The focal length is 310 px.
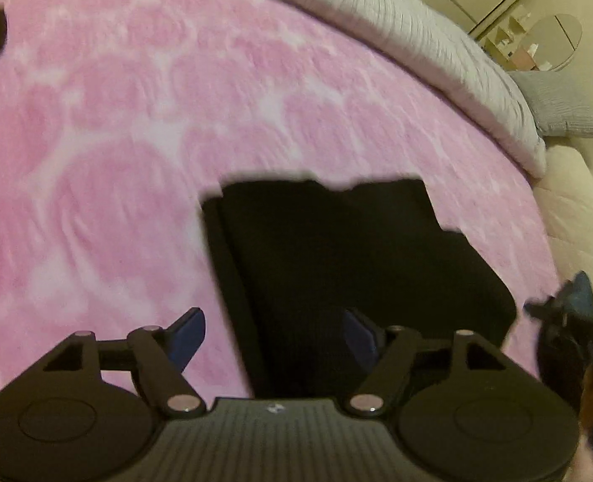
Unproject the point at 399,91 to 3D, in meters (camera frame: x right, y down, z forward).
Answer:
(0.226, -0.320, 0.600)

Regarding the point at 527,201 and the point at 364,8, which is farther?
the point at 527,201

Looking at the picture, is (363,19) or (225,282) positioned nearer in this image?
(225,282)

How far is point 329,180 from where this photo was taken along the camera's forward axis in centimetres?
37.0

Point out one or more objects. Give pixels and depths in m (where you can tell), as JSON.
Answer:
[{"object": "black garment", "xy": [345, 264]}, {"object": "grey pillow", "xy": [563, 105]}, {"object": "pink rose-patterned blanket", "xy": [115, 181], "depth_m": 0.235}]

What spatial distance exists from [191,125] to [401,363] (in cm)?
30.2

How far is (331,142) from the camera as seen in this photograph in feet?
1.320

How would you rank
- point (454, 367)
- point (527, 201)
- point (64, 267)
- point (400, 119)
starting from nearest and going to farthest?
point (454, 367) < point (64, 267) < point (400, 119) < point (527, 201)

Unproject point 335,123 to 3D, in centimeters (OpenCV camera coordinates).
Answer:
(5.7, -16.6, 42.6)

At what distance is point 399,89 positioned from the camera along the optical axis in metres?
0.607

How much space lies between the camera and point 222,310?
244 millimetres

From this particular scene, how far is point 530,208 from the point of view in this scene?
83.8 cm

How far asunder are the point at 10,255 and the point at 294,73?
1.429 ft

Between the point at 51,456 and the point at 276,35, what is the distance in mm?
577

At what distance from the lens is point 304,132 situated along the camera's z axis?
15.08 inches

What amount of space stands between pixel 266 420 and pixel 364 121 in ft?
1.596

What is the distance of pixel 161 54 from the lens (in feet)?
1.047

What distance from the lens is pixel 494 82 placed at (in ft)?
2.412
